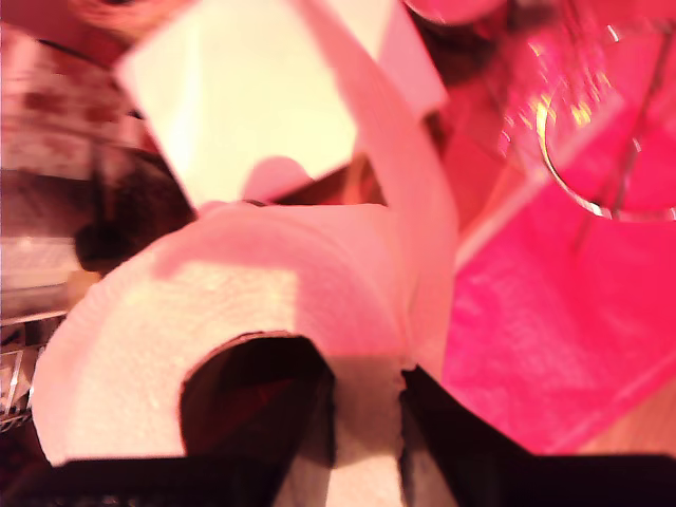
<question>Which one is more distant from the lens: the point at 526,300 or the point at 164,348?</question>
<answer>The point at 526,300 is deeper.</answer>
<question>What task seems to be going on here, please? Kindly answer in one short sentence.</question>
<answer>The gripper seems to be picking up or moving a roll of paper.</answer>
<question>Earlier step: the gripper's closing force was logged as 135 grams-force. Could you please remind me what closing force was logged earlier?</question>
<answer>135 grams-force</answer>
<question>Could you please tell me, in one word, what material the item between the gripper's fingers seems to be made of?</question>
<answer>Paper</answer>
<question>how much deeper in the frame is the point at 106,79 than the point at 268,263</question>
<answer>It's 12.7 inches farther away.</answer>
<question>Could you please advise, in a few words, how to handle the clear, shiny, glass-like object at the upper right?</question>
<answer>Gently, avoiding knocks.</answer>
<question>Find the depth of the point at 118,443.</question>
<answer>Somewhere near 5.0 inches.</answer>
<question>camera to the toilet paper roll at pixel 363,390 distance pls</question>
<answer>Roughly 4.7 inches.</answer>
